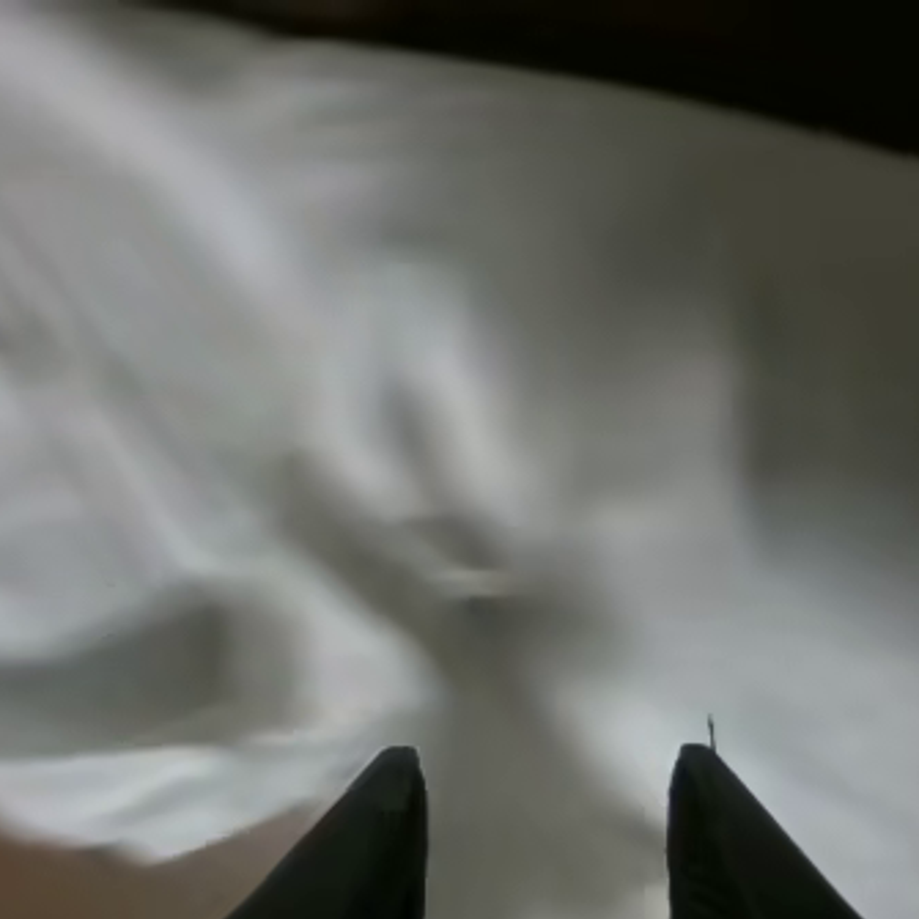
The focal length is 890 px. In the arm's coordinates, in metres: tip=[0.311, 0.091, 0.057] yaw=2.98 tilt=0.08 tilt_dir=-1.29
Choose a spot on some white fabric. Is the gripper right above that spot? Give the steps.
White fabric: pixel (316, 401)
Going straight down, the gripper lands at: (562, 578)
Gap right in the picture ≈ -0.039 m
Gap up in the picture ≈ 0.030 m
Picture right, in the arm's axes = (cos(yaw), sin(yaw)) = (cos(2.98), sin(2.98)) = (-0.987, 0.161)
Picture up, in the arm's axes = (-sin(yaw), cos(yaw)) = (-0.161, -0.987)
Move = gap right * picture right + gap up * picture up = -0.039 * (-0.987, 0.161) + 0.030 * (-0.161, -0.987) = (0.034, -0.036) m
Goal = tip + move = (0.311, 0.091) + (0.034, -0.036) = (0.345, 0.055) m
Length of the move = sqrt(0.034^2 + (-0.036)^2) = 0.050 m
Lined up (within 0.02 m)? 0.050 >= 0.02, so no
